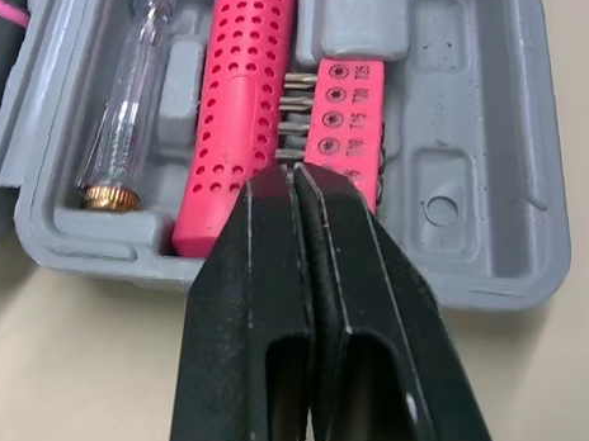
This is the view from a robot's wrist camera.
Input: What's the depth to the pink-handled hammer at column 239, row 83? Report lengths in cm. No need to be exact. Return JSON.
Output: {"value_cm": 12}
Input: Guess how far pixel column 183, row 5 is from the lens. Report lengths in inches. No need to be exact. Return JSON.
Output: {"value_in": 6}
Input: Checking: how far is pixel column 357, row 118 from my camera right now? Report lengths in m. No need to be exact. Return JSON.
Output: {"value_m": 0.12}
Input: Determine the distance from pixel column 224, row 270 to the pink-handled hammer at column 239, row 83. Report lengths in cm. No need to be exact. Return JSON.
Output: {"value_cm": 7}
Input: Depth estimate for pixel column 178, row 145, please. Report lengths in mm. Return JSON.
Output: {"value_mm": 125}
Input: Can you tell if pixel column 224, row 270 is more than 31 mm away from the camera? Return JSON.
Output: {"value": true}
